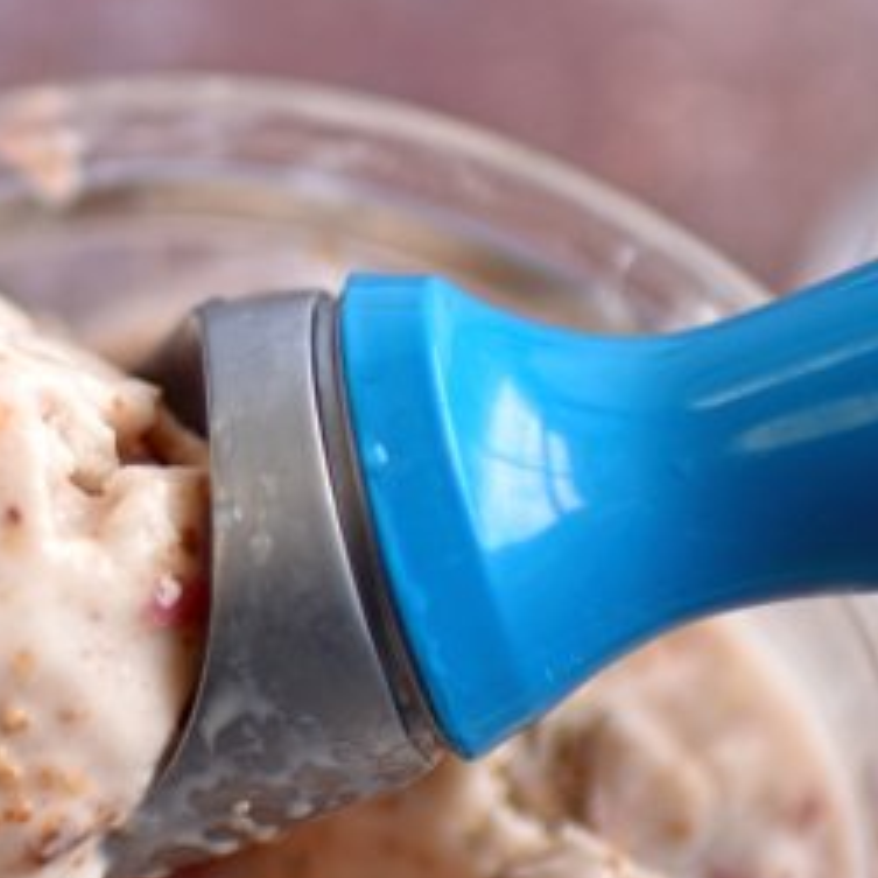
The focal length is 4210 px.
From this vantage point, how far off is the stainless steel scoop at (278, 596)? 28.3 cm.
